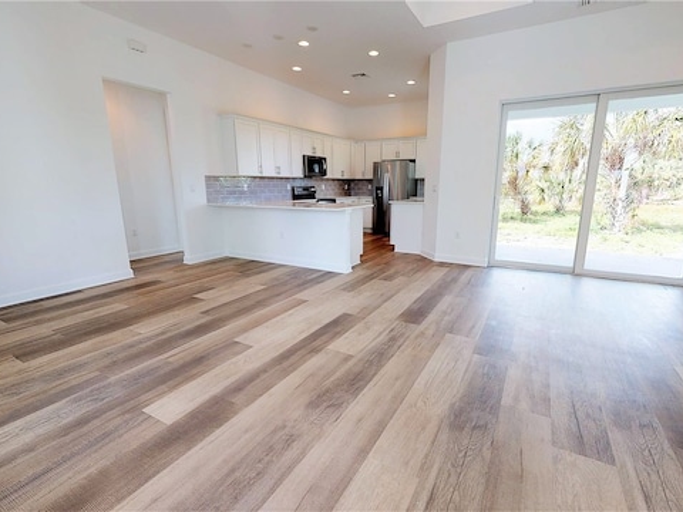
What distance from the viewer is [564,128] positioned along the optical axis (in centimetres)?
411

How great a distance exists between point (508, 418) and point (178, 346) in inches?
87.4

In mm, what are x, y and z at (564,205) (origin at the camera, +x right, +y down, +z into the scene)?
(2980, -673, 4245)

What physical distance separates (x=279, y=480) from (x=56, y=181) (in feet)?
13.0

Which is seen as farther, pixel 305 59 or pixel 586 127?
pixel 305 59

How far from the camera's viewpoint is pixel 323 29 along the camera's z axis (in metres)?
3.97

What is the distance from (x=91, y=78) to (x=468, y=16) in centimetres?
429

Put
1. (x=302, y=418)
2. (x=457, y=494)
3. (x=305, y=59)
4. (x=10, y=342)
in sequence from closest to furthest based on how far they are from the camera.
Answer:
(x=457, y=494)
(x=302, y=418)
(x=10, y=342)
(x=305, y=59)

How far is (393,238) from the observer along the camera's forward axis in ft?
19.0

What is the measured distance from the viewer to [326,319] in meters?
2.92

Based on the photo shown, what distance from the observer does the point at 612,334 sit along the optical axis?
8.26ft

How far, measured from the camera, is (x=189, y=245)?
5.05 metres

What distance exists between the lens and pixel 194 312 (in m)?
3.12

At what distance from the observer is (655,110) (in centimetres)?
361

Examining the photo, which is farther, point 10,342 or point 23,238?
point 23,238

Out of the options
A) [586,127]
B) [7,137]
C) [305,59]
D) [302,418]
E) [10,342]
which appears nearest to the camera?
[302,418]

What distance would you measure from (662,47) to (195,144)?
5774mm

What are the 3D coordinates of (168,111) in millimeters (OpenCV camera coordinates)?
(-2341, -1968, 4568)

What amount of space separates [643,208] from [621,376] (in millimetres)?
2999

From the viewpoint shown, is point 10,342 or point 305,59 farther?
point 305,59

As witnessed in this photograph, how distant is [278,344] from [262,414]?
0.76 m

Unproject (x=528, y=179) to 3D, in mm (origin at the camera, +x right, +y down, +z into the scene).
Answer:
(2596, -1051, 4418)

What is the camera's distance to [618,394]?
1.80m
